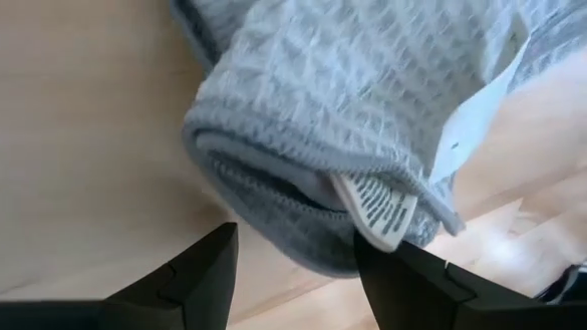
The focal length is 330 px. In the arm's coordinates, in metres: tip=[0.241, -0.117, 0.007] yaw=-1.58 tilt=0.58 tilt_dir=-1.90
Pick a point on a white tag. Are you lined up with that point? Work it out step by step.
White tag: at (378, 205)
Spot straight below the gripper: (298, 240)
Offset right in the image ≈ 0.007 m
Offset up in the image ≈ 0.024 m
Image right, in the arm's axes = (cos(yaw), sin(yaw)) = (cos(-1.58), sin(-1.58)) = (-0.009, -1.000)
Image up, in the arm's axes = (-sin(yaw), cos(yaw)) = (1.000, -0.009)
Move = offset right · image right + offset up · image up = 0.007 · (-0.009, -1.000) + 0.024 · (1.000, -0.009) = (0.024, -0.007) m
Target = tip + move = (0.241, -0.117) + (0.024, -0.007) = (0.265, -0.124) m
Distance to move = √(0.024² + (-0.007)²) = 0.025 m
Lined up (within 0.02 m)? 0.025 ≥ 0.02, so no
